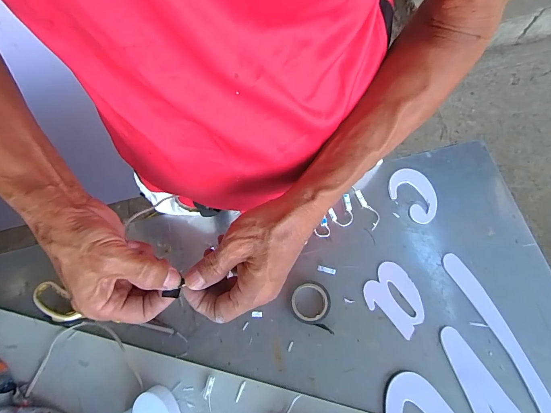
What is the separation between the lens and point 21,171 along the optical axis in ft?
0.842

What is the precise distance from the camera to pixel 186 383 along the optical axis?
41.2 cm

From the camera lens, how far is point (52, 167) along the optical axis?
0.890ft

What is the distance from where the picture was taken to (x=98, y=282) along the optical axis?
0.253 meters

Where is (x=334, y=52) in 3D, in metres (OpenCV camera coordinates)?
(0.046, -0.120, 0.248)

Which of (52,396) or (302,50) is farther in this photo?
(52,396)

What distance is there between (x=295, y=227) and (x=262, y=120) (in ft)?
0.292

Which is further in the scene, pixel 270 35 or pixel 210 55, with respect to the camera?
pixel 270 35

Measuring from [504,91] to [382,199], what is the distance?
4.799 ft

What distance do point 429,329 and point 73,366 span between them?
1.566ft

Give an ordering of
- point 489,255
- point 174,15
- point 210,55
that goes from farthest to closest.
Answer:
1. point 489,255
2. point 210,55
3. point 174,15

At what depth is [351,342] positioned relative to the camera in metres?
0.428

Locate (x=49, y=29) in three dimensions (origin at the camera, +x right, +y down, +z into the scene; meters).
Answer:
(-0.147, -0.115, 0.207)

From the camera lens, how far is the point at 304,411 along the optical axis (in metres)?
0.395

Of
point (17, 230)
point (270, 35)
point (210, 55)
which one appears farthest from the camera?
point (17, 230)

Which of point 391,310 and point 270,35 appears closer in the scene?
point 270,35

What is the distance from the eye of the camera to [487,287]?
446 millimetres

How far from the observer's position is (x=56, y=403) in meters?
0.400

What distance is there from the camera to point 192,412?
1.311 ft

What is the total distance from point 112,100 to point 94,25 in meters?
0.078

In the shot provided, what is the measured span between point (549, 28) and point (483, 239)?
5.191 feet

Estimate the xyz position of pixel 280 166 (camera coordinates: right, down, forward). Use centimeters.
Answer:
(0.5, -3.6, 28.5)

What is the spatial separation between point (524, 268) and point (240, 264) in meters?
0.434
